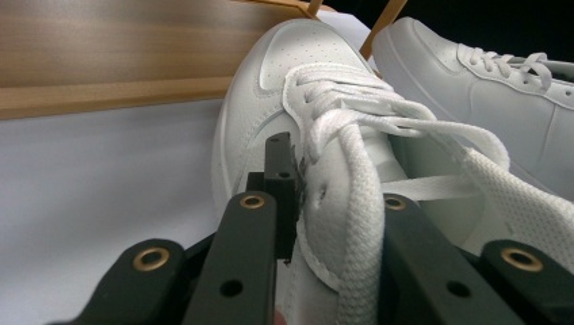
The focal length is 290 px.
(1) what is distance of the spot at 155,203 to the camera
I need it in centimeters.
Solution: Roughly 19.2 cm from the viewpoint.
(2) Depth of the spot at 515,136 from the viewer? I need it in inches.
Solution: Roughly 11.3 in.
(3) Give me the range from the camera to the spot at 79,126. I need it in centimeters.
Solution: 20.6 cm or so.
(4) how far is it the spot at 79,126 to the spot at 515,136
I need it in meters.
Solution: roughly 0.381 m
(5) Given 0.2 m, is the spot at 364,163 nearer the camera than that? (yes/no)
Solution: Yes
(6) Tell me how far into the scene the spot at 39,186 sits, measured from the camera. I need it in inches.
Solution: Roughly 6.7 in.
